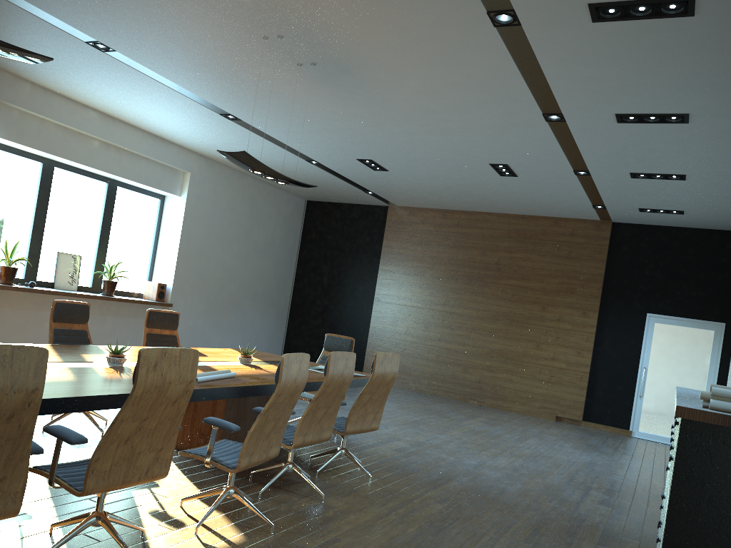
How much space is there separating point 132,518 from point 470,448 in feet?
15.4

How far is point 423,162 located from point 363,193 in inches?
128

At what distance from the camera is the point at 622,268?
36.9ft

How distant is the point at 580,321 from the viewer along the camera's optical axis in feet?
37.4

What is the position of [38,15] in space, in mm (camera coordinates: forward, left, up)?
(5937, 3073, 2704)

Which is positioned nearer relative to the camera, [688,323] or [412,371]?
[688,323]

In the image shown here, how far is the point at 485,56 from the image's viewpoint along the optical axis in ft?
17.4

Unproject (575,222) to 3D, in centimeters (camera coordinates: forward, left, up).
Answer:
(1157, -383, 148)

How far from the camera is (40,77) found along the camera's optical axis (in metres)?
7.93

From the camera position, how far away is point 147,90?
25.6ft

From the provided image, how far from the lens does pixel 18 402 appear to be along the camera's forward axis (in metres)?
2.40

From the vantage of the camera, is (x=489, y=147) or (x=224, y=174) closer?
(x=489, y=147)

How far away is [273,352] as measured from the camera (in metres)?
14.0

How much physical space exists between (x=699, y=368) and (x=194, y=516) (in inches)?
371

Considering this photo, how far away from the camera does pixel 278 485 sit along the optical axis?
16.2ft

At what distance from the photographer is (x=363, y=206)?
44.8ft

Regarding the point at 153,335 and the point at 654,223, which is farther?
the point at 654,223

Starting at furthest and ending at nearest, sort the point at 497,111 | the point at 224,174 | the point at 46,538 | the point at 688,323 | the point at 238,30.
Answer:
the point at 224,174 > the point at 688,323 > the point at 497,111 > the point at 238,30 > the point at 46,538

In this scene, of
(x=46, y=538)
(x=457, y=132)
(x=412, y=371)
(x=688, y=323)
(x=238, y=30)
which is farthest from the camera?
(x=412, y=371)

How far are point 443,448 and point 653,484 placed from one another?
241 cm

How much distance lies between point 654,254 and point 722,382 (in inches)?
94.5

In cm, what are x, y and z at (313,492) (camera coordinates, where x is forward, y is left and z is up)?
(488, 40, -146)

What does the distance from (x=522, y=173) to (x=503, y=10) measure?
4600mm
